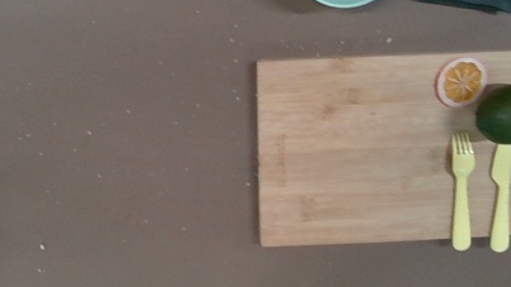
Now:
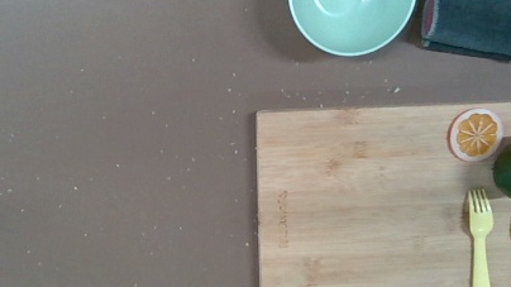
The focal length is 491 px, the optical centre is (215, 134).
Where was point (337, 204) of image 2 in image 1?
[331, 146]
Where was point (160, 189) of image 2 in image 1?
[167, 133]
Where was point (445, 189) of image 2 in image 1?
[431, 132]
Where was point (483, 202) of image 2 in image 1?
[466, 145]
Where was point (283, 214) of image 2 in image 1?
[281, 156]
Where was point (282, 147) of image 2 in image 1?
[281, 94]
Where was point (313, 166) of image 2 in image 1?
[309, 111]
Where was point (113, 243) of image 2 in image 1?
[124, 183]
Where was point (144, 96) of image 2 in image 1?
[152, 46]
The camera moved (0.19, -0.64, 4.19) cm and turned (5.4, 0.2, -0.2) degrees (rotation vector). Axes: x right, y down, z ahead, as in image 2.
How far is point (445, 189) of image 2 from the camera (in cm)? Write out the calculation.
Same point in image 1: (431, 132)
Lens distortion: small
Without the rotation = (431, 132) rotated by (-5.4, -0.2, 0.2) degrees = (430, 179)
Parallax in x = 430 - 445 = -15 px
Pixels from centre = 430 - 215 = 215 px
Depth = (focal length * move right - pixels from centre * move ahead) / parallax = (491 * 0.19 - 215 * 4.19) / (-15) = (93.29 - 900.85) / (-15) = -807.56 / (-15) = 53.8 cm
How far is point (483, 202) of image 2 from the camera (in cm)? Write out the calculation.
Same point in image 1: (466, 145)
Lens distortion: small
Without the rotation = (466, 145) rotated by (-5.4, -0.2, 0.2) degrees = (465, 192)
Parallax in x = 465 - 483 = -18 px
Pixels from centre = 465 - 215 = 250 px
Depth = (focal length * move right - pixels from centre * move ahead) / parallax = (491 * 0.19 - 250 * 4.19) / (-18) = (93.29 - 1047.5) / (-18) = -954.21 / (-18) = 53.0 cm
